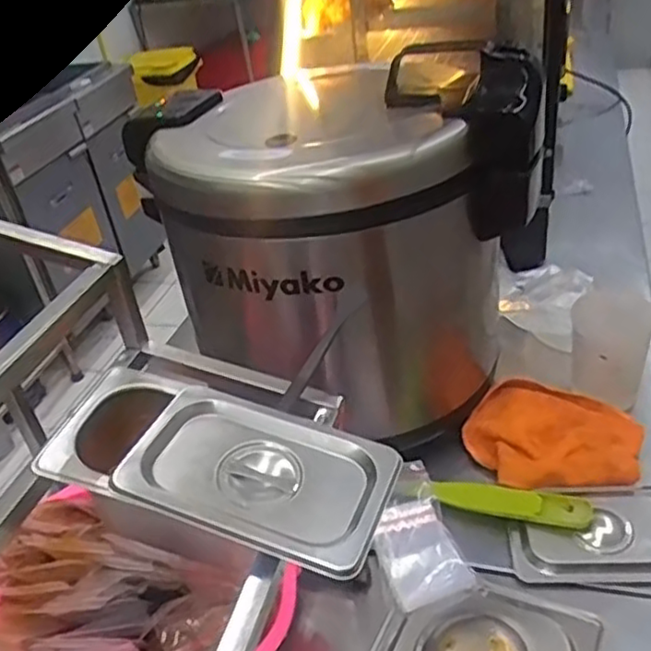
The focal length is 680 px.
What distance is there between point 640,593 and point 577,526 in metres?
0.076

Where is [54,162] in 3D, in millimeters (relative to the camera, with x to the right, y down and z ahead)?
(-873, -525, 2198)

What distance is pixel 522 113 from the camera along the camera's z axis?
2.023 ft

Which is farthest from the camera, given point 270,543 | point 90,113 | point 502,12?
point 90,113

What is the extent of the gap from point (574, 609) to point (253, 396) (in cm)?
33.9

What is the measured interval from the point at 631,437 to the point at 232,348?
1.458 ft

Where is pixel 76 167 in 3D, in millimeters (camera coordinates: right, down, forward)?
(-829, -526, 2264)

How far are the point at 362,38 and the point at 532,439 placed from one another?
0.606m

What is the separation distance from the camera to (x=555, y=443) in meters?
0.712

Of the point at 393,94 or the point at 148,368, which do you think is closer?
the point at 148,368

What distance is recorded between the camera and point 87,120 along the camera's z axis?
230.5 cm

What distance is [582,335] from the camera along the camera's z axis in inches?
29.64

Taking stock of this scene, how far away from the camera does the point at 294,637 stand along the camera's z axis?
24.71 inches

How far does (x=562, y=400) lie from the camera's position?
2.543 feet

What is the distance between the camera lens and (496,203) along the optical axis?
3.092ft

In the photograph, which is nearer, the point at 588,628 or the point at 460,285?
the point at 588,628

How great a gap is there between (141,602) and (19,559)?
0.434 ft

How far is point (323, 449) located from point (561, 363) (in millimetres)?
518

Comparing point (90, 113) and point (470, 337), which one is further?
point (90, 113)

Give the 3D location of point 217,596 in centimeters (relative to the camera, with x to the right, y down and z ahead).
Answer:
(-8.4, 20.9, 52.6)

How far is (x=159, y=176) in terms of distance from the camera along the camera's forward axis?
68.7 centimetres

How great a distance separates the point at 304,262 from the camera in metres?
0.703

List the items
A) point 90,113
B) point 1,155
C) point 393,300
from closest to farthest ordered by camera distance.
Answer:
1. point 393,300
2. point 1,155
3. point 90,113
